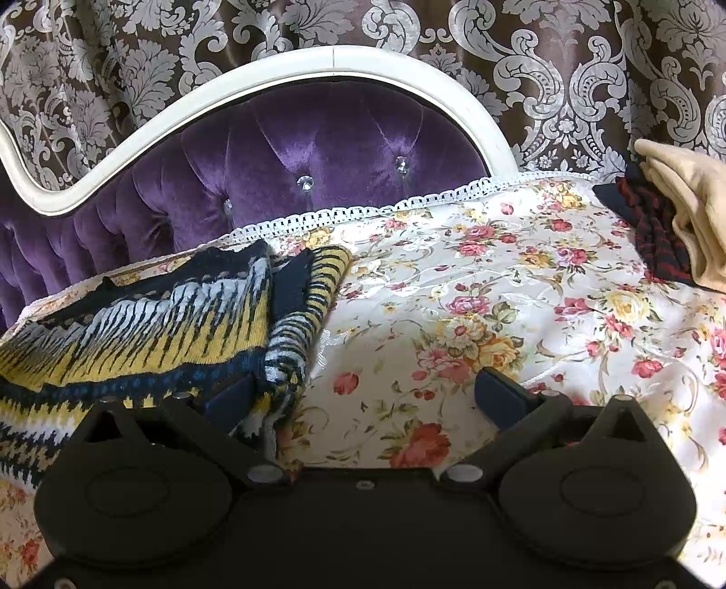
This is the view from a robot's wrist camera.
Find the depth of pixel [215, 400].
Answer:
Roughly 94 mm from the viewpoint.
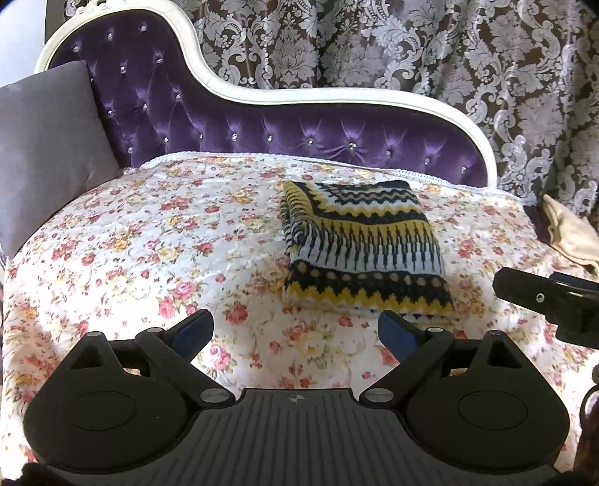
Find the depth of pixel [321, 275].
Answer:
Roughly 285 mm from the viewpoint.
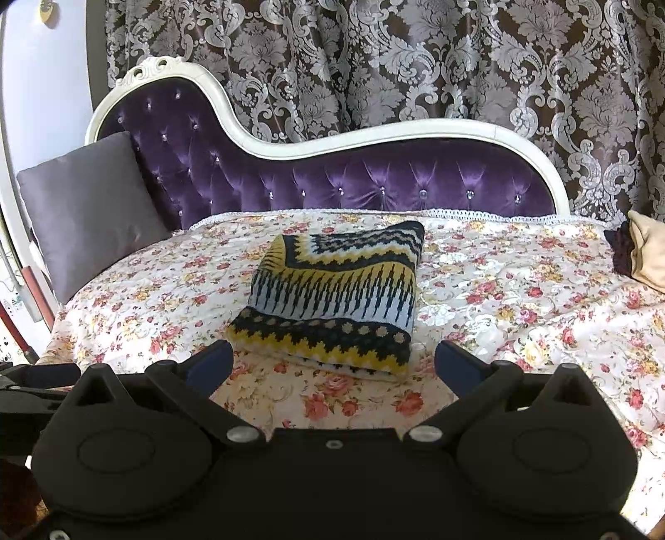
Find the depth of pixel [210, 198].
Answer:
Roughly 780 mm from the viewpoint.
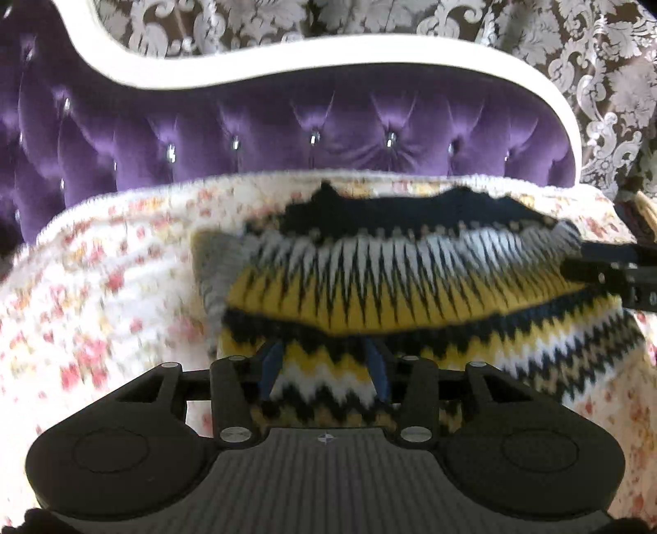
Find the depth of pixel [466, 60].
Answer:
Roughly 298 mm from the viewpoint.
